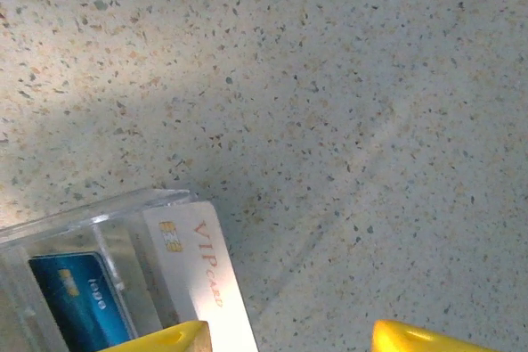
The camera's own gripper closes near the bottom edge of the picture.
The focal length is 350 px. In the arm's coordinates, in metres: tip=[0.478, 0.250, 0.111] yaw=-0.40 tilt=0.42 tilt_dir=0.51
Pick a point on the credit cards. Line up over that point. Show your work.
Credit cards: pixel (76, 298)
Going straight down, the gripper lands at: (242, 252)
Offset right in the image ≈ -0.069 m
Offset up in the image ≈ -0.004 m
Image right, in the arm's axes = (cos(yaw), sin(yaw)) = (cos(-0.40), sin(-0.40)) = (0.921, -0.389)
Image up, in the arm's axes = (-sin(yaw), cos(yaw)) = (0.389, 0.921)
Move = offset right × image right + offset up × image up = -0.069 × (0.921, -0.389) + (-0.004) × (0.389, 0.921) = (-0.065, 0.023) m
Goal = tip + move = (0.478, 0.250) + (-0.065, 0.023) = (0.413, 0.273) m
Length of the move = √((-0.065)² + 0.023²) = 0.069 m
Lined up to begin with (within 0.02 m)? 0.069 ≥ 0.02, so no
